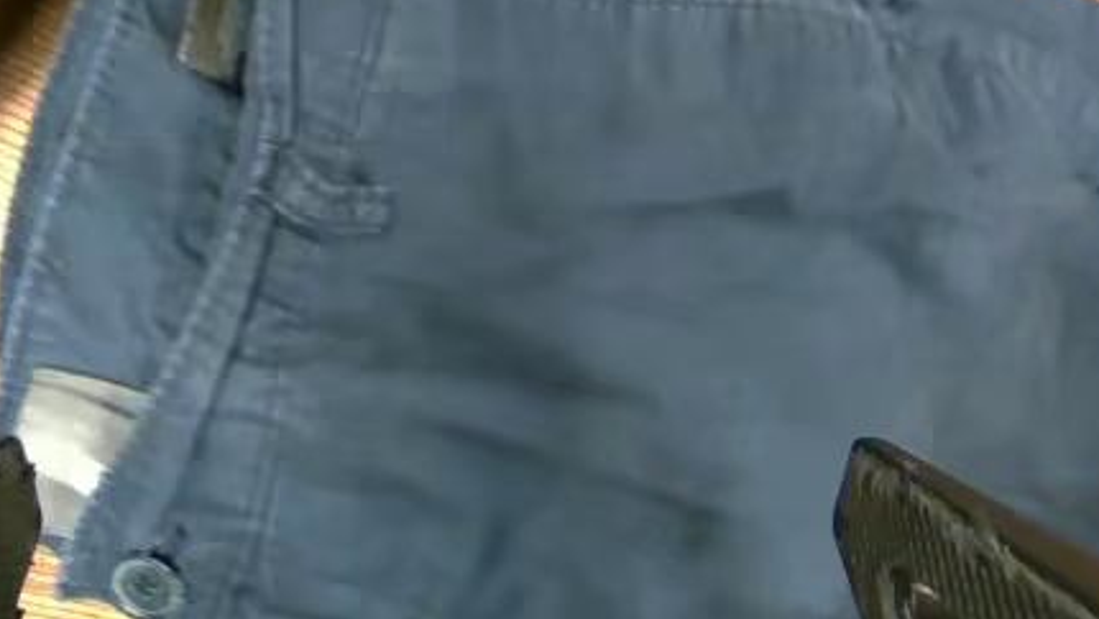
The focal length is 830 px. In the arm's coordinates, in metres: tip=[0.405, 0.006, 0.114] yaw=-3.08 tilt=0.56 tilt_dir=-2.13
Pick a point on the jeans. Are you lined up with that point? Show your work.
Jeans: at (665, 185)
Where the gripper would land: (272, 312)
Gap right in the image ≈ 0.119 m
Gap up in the image ≈ 0.034 m
Image right, in the arm's axes = (cos(yaw), sin(yaw)) = (cos(-3.08), sin(-3.08)) = (-0.998, -0.062)
Image up, in the arm's axes = (-sin(yaw), cos(yaw)) = (0.062, -0.998)
Move = gap right * image right + gap up * image up = 0.119 * (-0.998, -0.062) + 0.034 * (0.062, -0.998) = (-0.117, -0.041) m
Target = tip + move = (0.405, 0.006) + (-0.117, -0.041) = (0.288, -0.035) m
Length of the move = sqrt((-0.117)^2 + (-0.041)^2) = 0.124 m
Lined up (within 0.02 m)? 0.124 >= 0.02, so no
